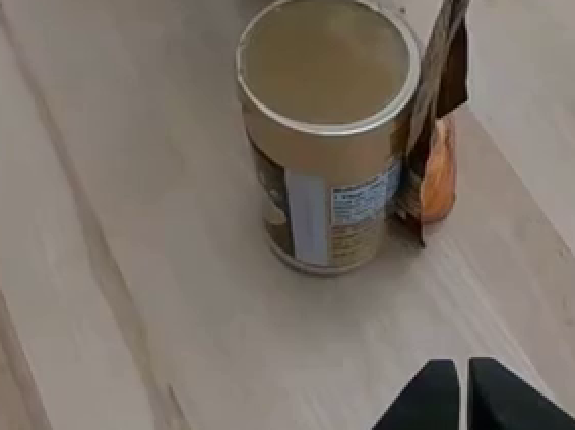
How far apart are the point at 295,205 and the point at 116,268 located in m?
0.103

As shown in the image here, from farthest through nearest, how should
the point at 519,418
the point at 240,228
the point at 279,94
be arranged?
the point at 240,228 > the point at 279,94 > the point at 519,418

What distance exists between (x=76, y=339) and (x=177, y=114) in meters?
0.119

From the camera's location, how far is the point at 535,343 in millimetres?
274

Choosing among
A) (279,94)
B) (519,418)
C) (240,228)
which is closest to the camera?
(519,418)

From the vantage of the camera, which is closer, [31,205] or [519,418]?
[519,418]

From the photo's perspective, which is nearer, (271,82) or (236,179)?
(271,82)

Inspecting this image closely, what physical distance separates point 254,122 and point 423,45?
0.176 meters

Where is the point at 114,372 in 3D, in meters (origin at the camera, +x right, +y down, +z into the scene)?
(-0.070, 0.065, 0.280)

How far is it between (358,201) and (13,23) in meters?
0.233

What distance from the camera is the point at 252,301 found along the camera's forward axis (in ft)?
0.956

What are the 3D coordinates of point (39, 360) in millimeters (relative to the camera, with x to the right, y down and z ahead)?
(-100, 60, 285)

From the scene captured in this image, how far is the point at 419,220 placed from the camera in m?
0.278

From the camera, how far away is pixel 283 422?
0.266 m

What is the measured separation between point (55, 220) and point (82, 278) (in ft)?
0.107

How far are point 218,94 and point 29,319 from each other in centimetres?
13.8

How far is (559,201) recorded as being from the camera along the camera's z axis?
30.7cm

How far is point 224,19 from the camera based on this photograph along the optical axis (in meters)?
0.369

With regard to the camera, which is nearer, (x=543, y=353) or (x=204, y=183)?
(x=543, y=353)

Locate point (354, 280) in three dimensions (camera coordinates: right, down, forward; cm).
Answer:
(3.1, 3.0, 29.3)

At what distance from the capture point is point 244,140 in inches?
13.05

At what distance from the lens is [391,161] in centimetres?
22.5

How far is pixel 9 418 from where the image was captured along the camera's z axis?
27.4cm
